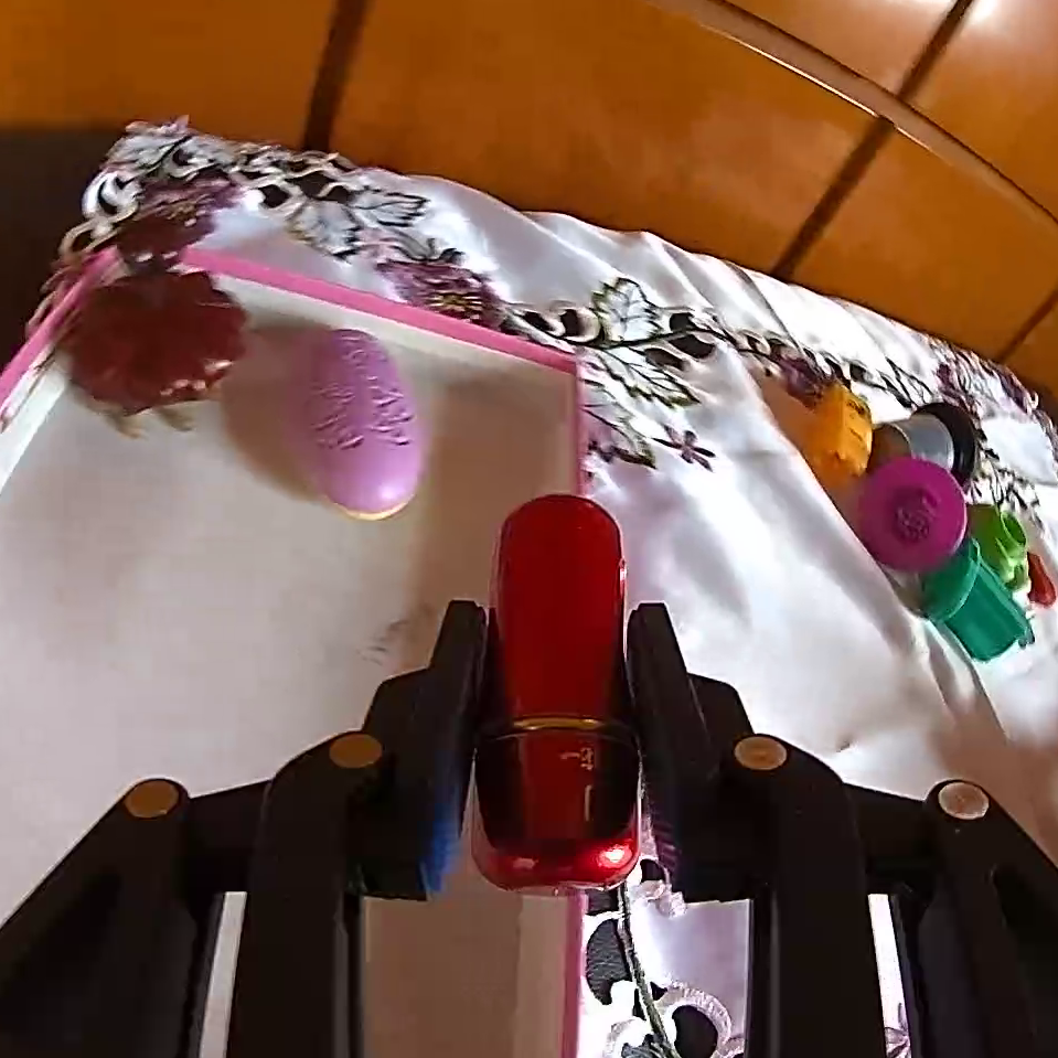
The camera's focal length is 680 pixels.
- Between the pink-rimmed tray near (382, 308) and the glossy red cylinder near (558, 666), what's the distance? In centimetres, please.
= 17.7
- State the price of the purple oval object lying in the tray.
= Can't tell from the photo.
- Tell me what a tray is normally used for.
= Holding or carrying things.
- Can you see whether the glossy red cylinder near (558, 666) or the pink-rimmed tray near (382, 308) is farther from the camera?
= pink-rimmed tray
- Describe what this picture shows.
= A black gripper holds a shiny red object over the edge of a pink-rimmed white tray, which has a purple oval object and a dark red object in it, on a floral-patterned white cloth with small colourful items to the right.
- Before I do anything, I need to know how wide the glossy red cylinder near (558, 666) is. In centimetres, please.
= 2.1
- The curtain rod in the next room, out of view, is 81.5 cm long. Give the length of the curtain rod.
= 81.5 cm
